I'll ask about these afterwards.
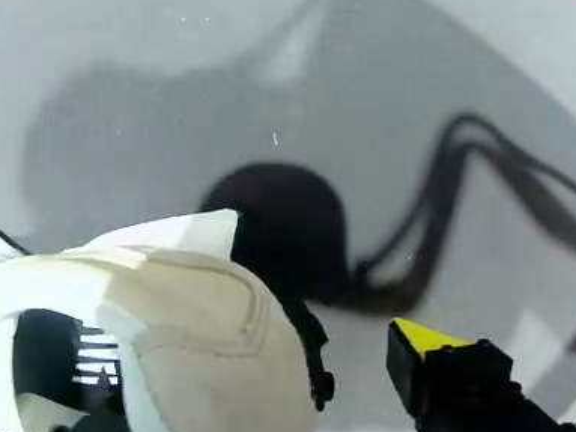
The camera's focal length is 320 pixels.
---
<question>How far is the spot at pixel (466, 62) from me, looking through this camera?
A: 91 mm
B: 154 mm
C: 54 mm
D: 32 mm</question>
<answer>B</answer>
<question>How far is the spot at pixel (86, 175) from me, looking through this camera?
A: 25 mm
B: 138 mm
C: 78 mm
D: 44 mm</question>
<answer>B</answer>
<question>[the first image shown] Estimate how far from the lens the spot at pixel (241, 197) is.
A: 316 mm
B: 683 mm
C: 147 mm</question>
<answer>C</answer>
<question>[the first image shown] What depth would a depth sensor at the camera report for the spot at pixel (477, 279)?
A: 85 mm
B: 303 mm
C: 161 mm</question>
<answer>C</answer>
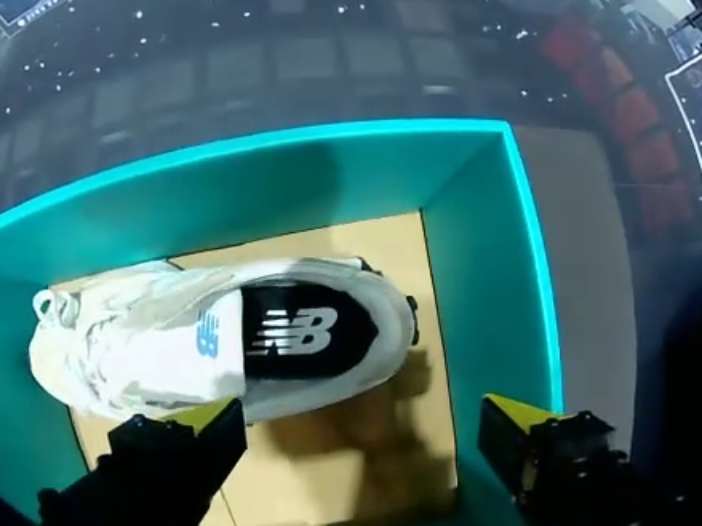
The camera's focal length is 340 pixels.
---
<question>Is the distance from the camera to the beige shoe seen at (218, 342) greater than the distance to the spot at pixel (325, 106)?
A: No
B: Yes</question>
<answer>A</answer>
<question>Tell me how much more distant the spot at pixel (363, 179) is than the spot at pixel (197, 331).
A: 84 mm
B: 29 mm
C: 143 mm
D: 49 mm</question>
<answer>B</answer>
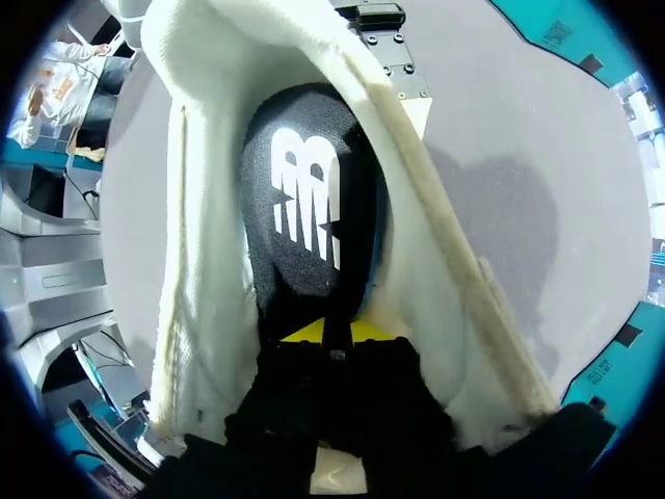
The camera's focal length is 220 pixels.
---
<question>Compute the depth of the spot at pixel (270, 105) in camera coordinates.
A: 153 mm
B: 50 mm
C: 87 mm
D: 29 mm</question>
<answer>C</answer>
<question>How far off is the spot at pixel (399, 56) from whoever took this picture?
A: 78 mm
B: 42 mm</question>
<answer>A</answer>
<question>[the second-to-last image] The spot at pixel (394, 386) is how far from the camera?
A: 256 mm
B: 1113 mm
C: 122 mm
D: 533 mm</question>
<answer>A</answer>
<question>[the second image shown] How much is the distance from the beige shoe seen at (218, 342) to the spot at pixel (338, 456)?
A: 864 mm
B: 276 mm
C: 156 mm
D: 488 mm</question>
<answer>C</answer>
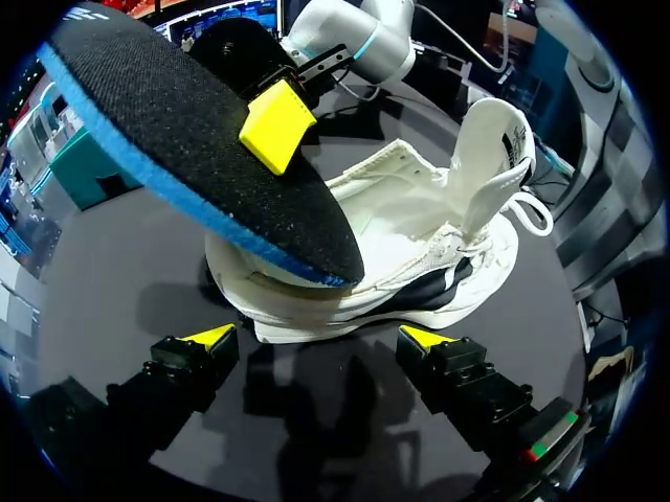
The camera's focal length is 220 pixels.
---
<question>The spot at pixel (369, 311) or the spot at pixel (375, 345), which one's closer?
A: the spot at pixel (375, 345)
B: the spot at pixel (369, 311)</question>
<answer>B</answer>
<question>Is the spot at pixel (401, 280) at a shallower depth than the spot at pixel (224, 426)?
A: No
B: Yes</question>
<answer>B</answer>
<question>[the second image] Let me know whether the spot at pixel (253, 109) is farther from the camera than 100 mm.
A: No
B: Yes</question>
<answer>B</answer>
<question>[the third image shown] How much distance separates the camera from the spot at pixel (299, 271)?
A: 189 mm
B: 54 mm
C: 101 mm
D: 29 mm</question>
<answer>C</answer>
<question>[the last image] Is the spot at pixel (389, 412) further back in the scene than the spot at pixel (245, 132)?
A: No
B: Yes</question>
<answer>B</answer>
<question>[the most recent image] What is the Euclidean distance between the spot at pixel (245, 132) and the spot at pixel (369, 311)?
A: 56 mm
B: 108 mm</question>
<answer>B</answer>
